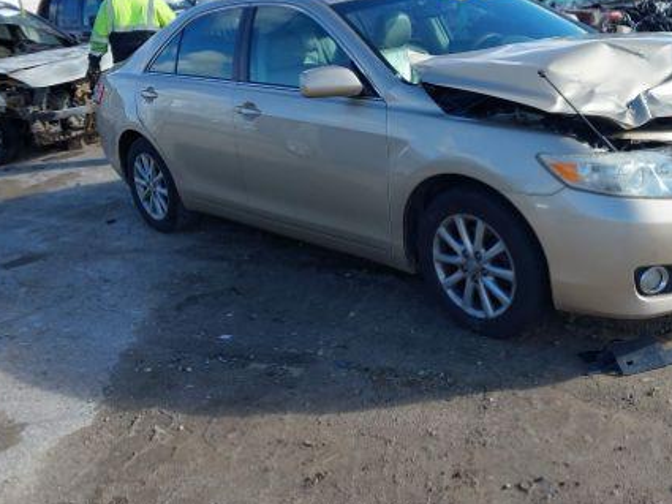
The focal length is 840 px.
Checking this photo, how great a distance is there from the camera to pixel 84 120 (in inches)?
368

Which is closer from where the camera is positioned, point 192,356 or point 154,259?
point 192,356

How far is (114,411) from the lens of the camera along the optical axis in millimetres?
3946

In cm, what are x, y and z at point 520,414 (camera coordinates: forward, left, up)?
(346, -76, -67)

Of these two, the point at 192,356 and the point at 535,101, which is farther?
the point at 192,356

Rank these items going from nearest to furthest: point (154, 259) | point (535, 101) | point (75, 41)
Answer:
point (535, 101) < point (154, 259) < point (75, 41)

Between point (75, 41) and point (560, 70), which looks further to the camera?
point (75, 41)

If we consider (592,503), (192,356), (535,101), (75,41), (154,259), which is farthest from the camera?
(75,41)

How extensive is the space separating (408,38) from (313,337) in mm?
1692

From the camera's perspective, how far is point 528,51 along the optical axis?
4.11 m

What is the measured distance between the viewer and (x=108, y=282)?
5.54m

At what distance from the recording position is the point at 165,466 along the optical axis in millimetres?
3481

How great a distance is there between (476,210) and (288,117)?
136 cm

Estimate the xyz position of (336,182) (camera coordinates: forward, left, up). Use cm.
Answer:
(449, 0, 37)

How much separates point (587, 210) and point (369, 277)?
6.12 feet

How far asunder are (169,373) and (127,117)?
8.47 ft

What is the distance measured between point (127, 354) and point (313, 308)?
1.01 meters

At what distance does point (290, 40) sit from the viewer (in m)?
4.78

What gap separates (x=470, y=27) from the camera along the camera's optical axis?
15.7 feet

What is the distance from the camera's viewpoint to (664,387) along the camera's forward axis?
3.49m

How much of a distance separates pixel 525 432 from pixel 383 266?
1.96 metres

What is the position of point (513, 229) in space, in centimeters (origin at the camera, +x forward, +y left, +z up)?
(368, -78, 10)

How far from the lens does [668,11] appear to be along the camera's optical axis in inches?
326
